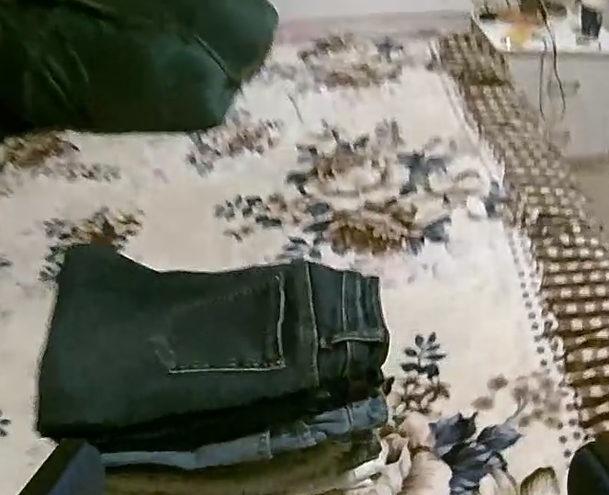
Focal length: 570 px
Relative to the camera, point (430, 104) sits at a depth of 1092 mm.
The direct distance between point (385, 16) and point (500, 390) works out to 1270 mm.
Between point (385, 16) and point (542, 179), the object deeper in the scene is point (385, 16).
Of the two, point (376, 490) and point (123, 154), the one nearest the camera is point (376, 490).
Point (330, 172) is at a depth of 939 mm.
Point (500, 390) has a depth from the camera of 574 mm.
